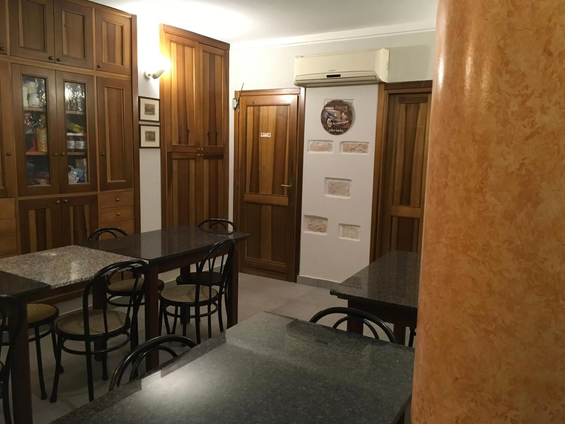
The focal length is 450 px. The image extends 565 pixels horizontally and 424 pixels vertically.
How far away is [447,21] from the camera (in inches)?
23.4

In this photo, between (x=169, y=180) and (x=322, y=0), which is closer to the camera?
(x=322, y=0)

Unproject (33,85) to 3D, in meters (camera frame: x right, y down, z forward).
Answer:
(-1.84, -0.93, 3.36)

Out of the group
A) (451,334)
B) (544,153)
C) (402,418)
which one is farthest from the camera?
(402,418)

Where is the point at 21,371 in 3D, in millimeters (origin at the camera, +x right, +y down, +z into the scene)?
(-1173, 714, 2037)

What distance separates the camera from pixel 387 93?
169 inches

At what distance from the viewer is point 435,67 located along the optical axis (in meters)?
0.63

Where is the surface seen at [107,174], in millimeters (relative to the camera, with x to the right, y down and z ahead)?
(-1520, -326, 3939)

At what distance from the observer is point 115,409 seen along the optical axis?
114cm

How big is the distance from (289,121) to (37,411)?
3451 mm

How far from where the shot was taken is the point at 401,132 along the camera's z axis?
4.36m

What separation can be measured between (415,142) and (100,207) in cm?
293

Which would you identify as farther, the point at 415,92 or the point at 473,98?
the point at 415,92

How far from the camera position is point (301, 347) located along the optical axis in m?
1.54

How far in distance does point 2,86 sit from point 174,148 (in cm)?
167

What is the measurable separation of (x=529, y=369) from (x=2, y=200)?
3.53 m

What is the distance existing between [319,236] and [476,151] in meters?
4.29

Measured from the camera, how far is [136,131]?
4.14 metres

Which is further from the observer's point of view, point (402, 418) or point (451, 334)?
point (402, 418)

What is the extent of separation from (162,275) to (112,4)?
99.4 inches

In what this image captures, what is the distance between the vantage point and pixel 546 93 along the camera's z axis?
49 centimetres

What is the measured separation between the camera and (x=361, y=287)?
85.5 inches

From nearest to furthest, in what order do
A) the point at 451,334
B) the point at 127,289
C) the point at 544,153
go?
the point at 544,153, the point at 451,334, the point at 127,289
